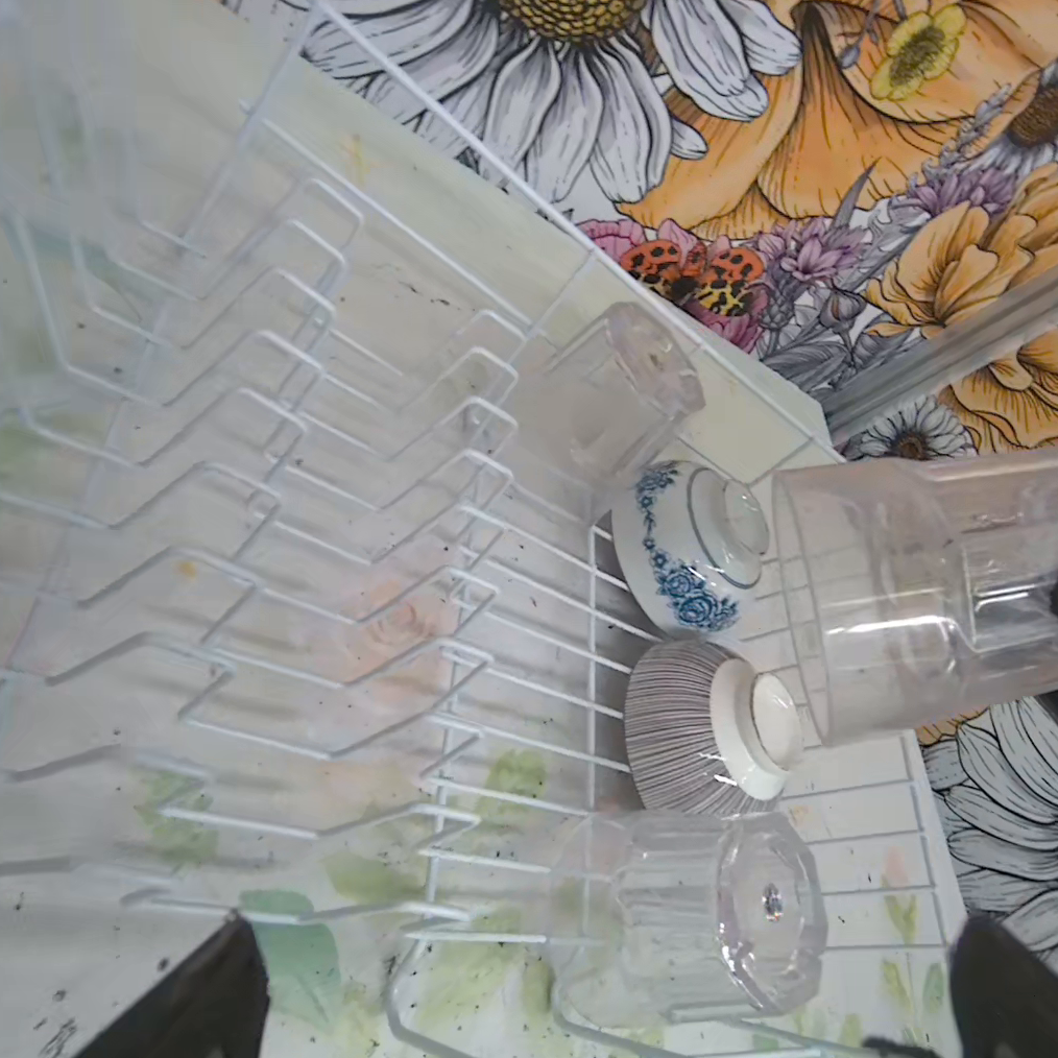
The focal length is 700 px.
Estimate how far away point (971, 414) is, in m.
0.784
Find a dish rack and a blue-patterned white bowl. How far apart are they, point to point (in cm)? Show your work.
Dish rack: at (133, 598), depth ≈ 25.3 cm
Blue-patterned white bowl: at (689, 528), depth ≈ 40.2 cm
Difference in the image plane ≈ 21.8 cm
Depth difference = 40.2 − 25.3 = 14.9 cm
Straight-line distance = √(difference in the image plane² + depth difference²) = √(21.8² + 14.9²) = 26.4 cm
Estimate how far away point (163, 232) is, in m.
0.306
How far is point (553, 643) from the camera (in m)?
0.383
